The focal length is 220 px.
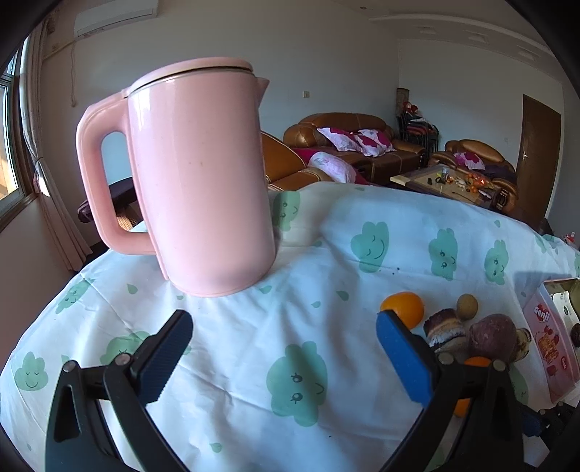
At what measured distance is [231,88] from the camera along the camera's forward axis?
5.23 inches

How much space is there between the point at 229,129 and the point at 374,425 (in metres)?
0.237

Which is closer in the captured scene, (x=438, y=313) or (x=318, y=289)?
(x=438, y=313)

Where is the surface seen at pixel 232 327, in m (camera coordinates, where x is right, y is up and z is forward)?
(-0.045, -0.070, 0.183)

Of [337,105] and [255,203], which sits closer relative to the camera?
[255,203]

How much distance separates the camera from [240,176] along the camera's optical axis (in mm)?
176

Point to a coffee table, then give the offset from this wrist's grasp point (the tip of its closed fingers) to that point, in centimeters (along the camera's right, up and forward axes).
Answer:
[443,188], offset (121.6, 48.7, 118.5)

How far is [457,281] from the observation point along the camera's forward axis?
0.203 meters

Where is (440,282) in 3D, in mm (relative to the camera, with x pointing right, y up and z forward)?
(181, -39, 207)

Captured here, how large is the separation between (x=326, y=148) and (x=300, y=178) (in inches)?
53.09

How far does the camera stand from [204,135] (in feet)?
0.457

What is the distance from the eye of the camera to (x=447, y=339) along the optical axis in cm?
12.5

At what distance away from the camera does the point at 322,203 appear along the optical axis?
266 mm

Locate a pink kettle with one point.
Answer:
(196, 182)

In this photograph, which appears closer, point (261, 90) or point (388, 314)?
point (388, 314)

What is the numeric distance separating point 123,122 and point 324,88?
305.2cm

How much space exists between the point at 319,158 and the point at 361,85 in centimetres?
265.3

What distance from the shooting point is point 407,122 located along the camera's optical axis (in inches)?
119.77

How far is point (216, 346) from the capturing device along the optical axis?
6.56 inches
